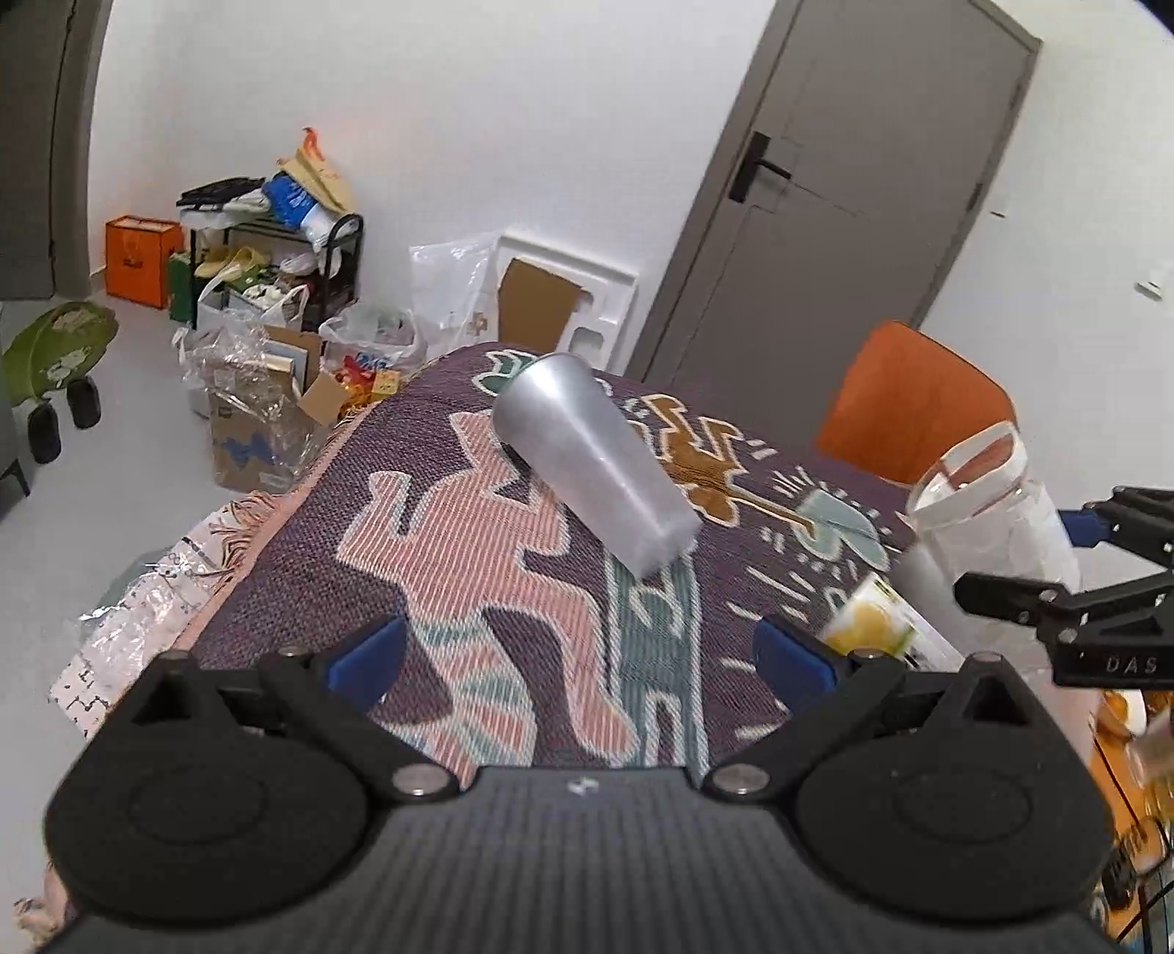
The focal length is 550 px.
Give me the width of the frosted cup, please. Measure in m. 0.066 m.
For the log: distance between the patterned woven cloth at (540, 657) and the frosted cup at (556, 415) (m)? 0.155 m.
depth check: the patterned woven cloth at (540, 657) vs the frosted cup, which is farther The frosted cup.
